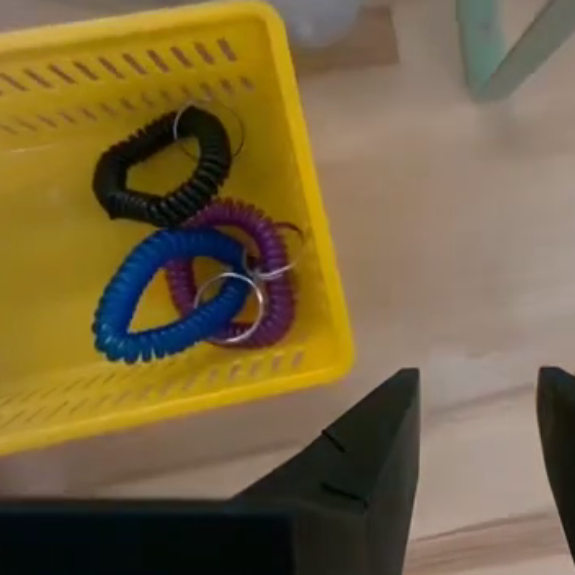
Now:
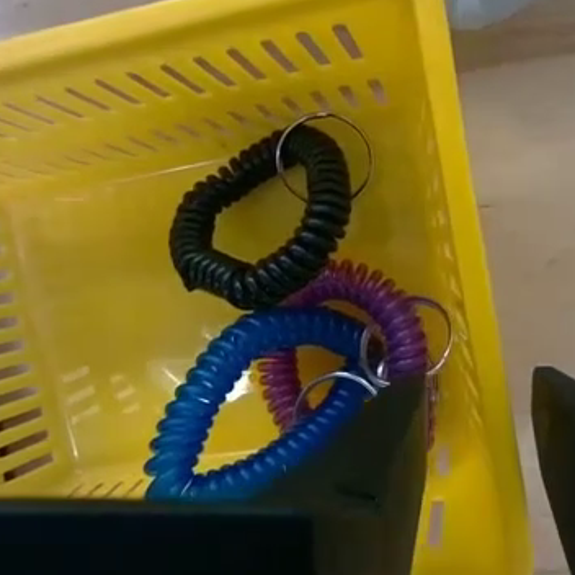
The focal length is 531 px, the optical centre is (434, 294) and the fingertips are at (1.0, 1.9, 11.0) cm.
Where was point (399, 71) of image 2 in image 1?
[262, 71]
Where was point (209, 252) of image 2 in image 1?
[126, 191]
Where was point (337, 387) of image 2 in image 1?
[226, 284]
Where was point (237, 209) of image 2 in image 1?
[139, 167]
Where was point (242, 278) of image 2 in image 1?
[157, 204]
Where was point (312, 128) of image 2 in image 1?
[200, 108]
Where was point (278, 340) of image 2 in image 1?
[181, 247]
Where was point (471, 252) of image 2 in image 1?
[314, 196]
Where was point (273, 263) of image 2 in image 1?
[180, 192]
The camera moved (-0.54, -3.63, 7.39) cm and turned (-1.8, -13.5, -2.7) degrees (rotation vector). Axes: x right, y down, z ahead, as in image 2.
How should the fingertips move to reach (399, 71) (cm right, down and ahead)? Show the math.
Match in image 1: (262, 71)
Lens distortion: small, but the point shifts too little to triangulate reliably
Depth ≈ 11.9 cm
Right of the camera = (x − centre x) × depth ÷ focal length = (399 − 434) × 11.9 ÷ 531 = -0.8 cm
Down from the camera = (y − centre y) × depth ÷ focal length = (71 − 294) × 11.9 ÷ 531 = -5.0 cm
Offset = (right, down, depth) − fingertips = (-0.8, -5.0, 11.9) − (1.0, 1.9, 11.0) = (-1.8, -6.9, 0.9) cm
Is that point where the fingertips would close? no
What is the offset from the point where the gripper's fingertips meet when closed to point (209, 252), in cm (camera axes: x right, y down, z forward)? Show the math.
Match in image 1: (126, 191)
Lens distortion: small
Corrected for the turn = (126, 191) rotated by (1.8, 13.5, 2.7) degrees = (279, 174)
Disparity in y = 174 − 252 = -78 px
Pixels from centre = 174 − 294 = -120 px
Depth = (focal length × move down − pixels from centre × move ahead) ÷ disparity = (531 × (-3.63) − (-120) × 7.39) ÷ (-78) = (-1927.53 − (-886.8)) ÷ (-78) = -1040.73 ÷ (-78) = 13.3 cm
Right of the camera = (x − centre x) × depth ÷ focal length = (209 − 434) × 13.3 ÷ 531 = -5.6 cm
Down from the camera = (y − centre y) × depth ÷ focal length = (252 − 294) × 13.3 ÷ 531 = -1.1 cm
Offset = (right, down, depth) − fingertips = (-5.6, -1.1, 13.3) − (1.0, 1.9, 11.0) = (-6.6, -3.0, 2.3) cm
Is that point where the fingertips would close? no
